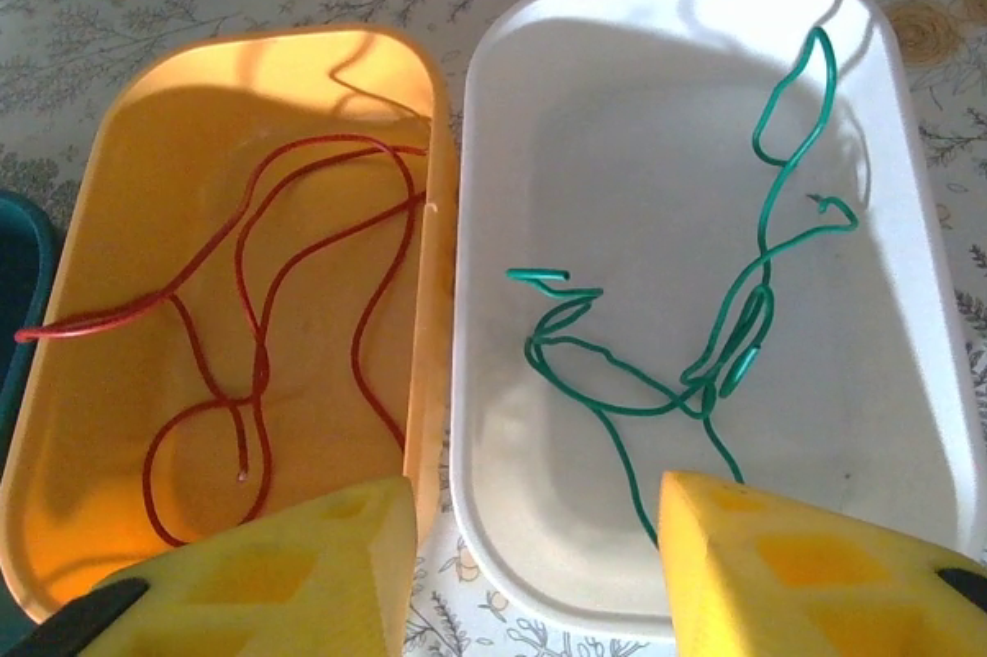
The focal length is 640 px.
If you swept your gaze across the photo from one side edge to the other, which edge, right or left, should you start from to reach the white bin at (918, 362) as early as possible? right
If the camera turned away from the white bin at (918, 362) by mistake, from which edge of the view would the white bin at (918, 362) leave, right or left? right
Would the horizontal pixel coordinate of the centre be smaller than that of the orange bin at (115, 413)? no
